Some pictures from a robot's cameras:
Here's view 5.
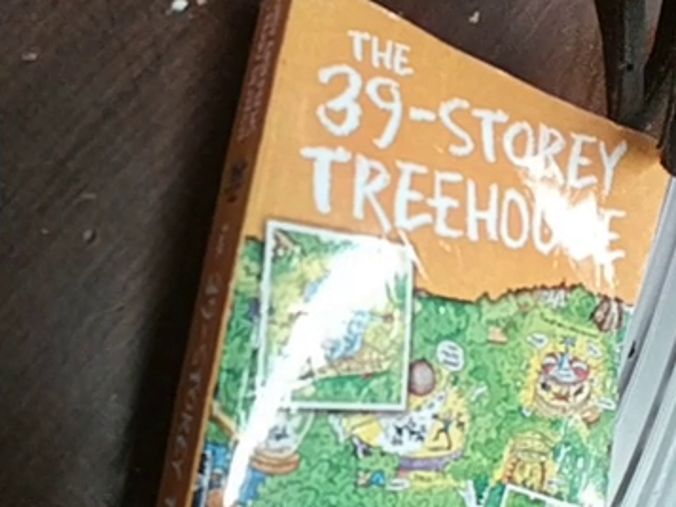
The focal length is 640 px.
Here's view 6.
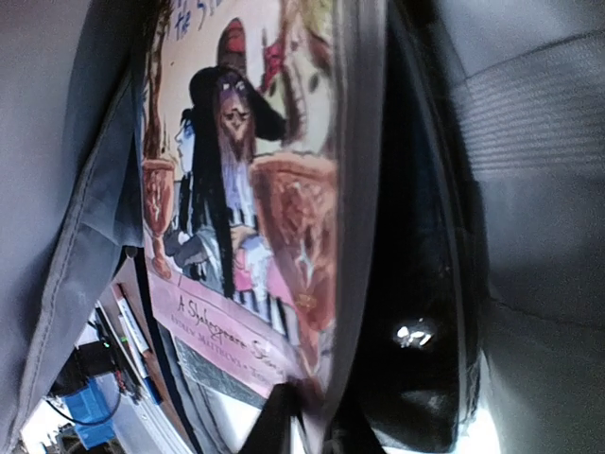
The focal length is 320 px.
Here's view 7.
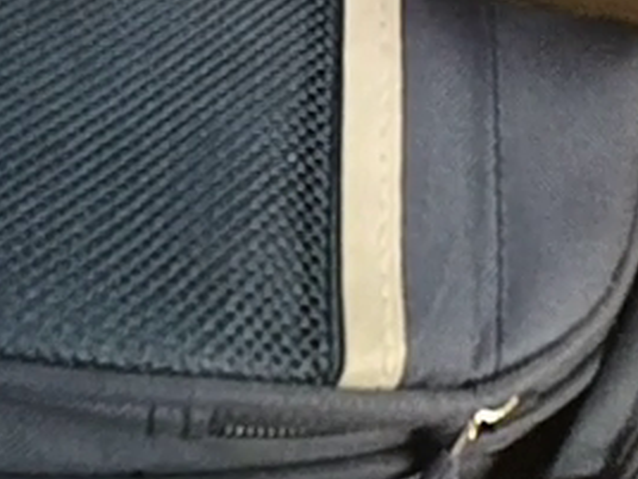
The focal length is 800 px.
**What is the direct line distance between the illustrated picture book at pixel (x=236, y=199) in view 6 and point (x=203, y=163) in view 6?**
0.8 in

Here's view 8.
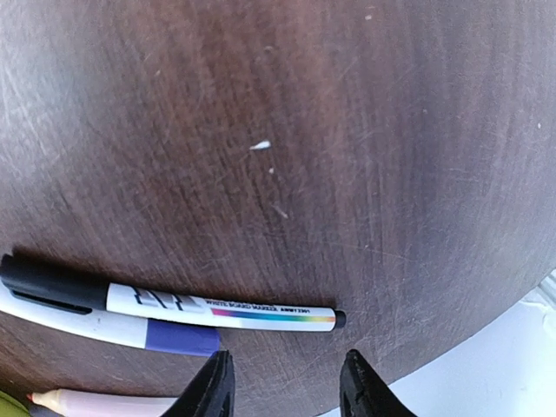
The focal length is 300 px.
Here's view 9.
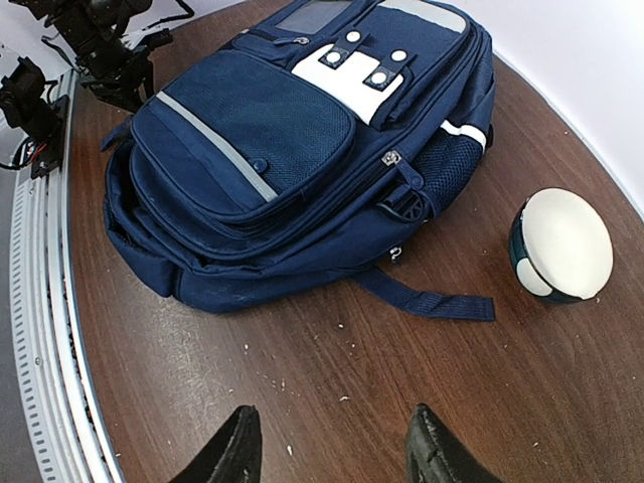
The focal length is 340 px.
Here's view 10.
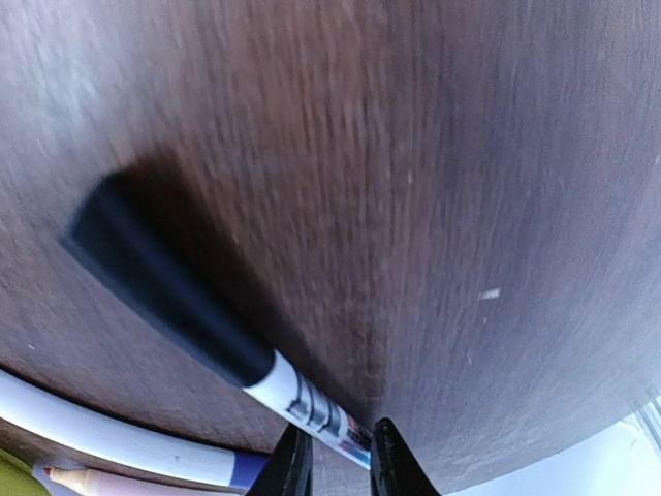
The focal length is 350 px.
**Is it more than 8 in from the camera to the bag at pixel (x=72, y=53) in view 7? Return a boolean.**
False

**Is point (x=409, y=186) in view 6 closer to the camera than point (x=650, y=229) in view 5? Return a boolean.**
True

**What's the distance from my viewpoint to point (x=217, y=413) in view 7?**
4.0 in

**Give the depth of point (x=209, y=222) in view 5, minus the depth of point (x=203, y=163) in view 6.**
1.7 in

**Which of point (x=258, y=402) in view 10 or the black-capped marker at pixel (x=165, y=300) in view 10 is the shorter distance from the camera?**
The black-capped marker at pixel (x=165, y=300) in view 10

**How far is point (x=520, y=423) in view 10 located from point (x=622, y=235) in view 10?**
4.4 in

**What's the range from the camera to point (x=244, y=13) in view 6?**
3.1 in

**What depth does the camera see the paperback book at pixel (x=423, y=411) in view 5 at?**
5.7 in

